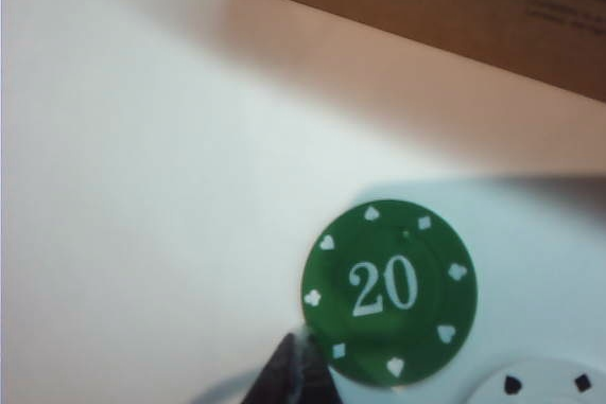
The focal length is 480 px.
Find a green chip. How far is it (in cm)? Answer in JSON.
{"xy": [390, 279], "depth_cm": 10.6}
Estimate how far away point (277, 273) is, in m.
0.116
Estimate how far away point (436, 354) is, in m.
0.098
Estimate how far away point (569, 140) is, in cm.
10.6
